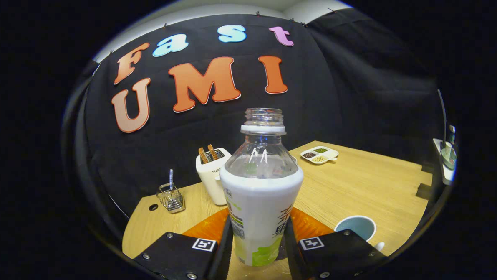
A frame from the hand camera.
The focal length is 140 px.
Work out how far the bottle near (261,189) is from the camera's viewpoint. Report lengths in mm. about 74 millimeters
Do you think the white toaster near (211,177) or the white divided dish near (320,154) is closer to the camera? the white toaster
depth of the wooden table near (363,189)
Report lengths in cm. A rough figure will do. about 26 centimeters
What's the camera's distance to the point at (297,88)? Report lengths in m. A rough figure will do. about 0.76 meters
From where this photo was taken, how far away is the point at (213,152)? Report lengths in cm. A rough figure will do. about 46 centimeters
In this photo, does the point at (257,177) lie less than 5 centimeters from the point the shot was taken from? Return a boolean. false
